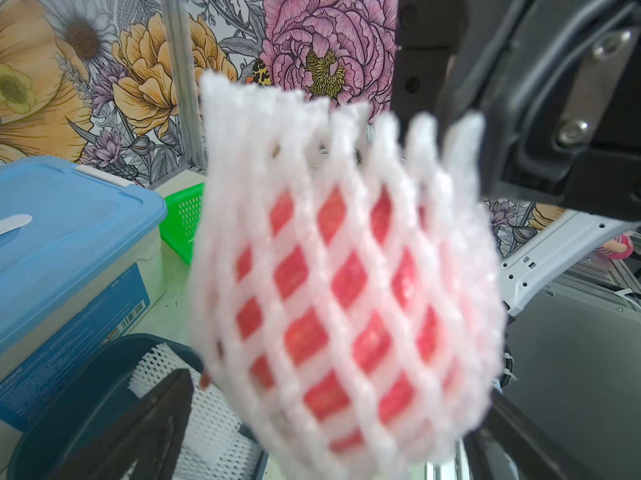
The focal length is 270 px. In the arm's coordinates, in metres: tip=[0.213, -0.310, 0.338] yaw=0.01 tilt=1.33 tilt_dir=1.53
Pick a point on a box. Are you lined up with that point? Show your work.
Box: at (32, 233)
Where the gripper would land if lowered straight down: below the picture
Error right in the picture ~ -0.314 m
Error up in the picture ~ 0.196 m
Picture right, in the arm's axes = (cos(yaw), sin(yaw)) = (cos(0.01), sin(0.01)) = (1.000, 0.010)
Picture up, in the arm's axes = (-sin(yaw), cos(yaw)) = (-0.010, 1.000)
Move = error right * picture right + error up * picture up = -0.314 * (1.000, 0.010) + 0.196 * (-0.010, 1.000) = (-0.316, 0.193) m
Target = tip + move = (0.213, -0.310) + (-0.316, 0.193) = (-0.103, -0.117) m
Distance to move = sqrt((-0.316)**2 + 0.193**2) = 0.370 m
Lined up (within 0.02 m)? 0.370 >= 0.02, so no
